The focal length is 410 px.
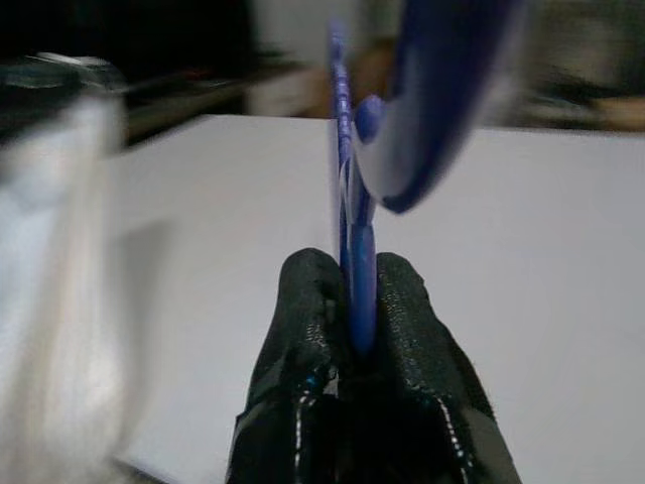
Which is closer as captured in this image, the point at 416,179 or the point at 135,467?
the point at 416,179

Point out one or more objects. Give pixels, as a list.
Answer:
- purple plastic hanger (360,252)

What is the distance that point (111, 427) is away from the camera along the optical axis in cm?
25.9

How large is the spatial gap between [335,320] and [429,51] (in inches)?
1.69

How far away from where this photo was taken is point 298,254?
0.09m

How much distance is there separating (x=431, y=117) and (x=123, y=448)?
281 mm

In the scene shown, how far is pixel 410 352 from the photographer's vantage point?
61 mm

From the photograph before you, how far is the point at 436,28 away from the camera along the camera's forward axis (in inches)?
1.91

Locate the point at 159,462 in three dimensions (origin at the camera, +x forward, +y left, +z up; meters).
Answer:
(0.251, 0.098, -0.136)

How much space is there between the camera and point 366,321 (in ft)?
0.23

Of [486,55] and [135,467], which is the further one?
[135,467]

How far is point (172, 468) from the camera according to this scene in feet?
0.81

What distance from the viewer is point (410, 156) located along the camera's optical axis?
59 mm

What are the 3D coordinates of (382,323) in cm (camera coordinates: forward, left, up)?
(6.8, -1.0, -1.4)

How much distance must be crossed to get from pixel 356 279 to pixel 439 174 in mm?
23

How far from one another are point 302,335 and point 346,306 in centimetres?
1.2

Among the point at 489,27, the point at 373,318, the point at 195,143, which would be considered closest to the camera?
the point at 489,27

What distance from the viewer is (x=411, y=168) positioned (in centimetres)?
6.1
